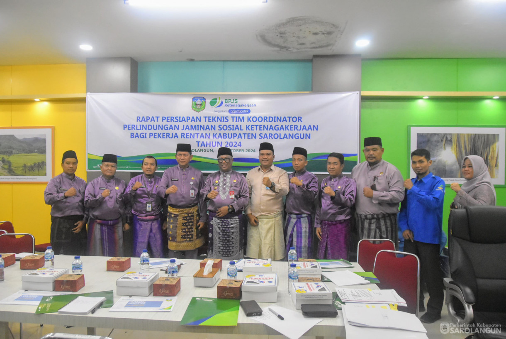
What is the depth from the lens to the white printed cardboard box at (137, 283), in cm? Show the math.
Edges: (116, 280), (155, 281)
Real size across the view ≈ 23.2 cm
Size in the image = √((155 − 116)² + (281 − 280)²) = 39 px
Focal length ≈ 310 px
Depth = focal length × real size ÷ size in the image = 310 × 23.2 ÷ 39 = 184.4 cm
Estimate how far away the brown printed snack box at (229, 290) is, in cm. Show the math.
Edges: (217, 288), (241, 288)
Real size across the view ≈ 14.1 cm
Size in the image = 241 − 217 = 24 px
Depth = focal length × real size ÷ size in the image = 310 × 14.1 ÷ 24 = 182.1 cm
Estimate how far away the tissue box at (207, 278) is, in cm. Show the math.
Edges: (193, 277), (219, 277)
Real size across the view ≈ 16.9 cm
Size in the image = 219 − 193 = 26 px
Depth = focal length × real size ÷ size in the image = 310 × 16.9 ÷ 26 = 201.5 cm
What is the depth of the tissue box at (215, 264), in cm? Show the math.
Edges: (199, 263), (222, 264)
Real size across the view ≈ 16.6 cm
Size in the image = √((222 − 199)² + (264 − 263)²) = 23 px
Depth = focal length × real size ÷ size in the image = 310 × 16.6 ÷ 23 = 223.7 cm
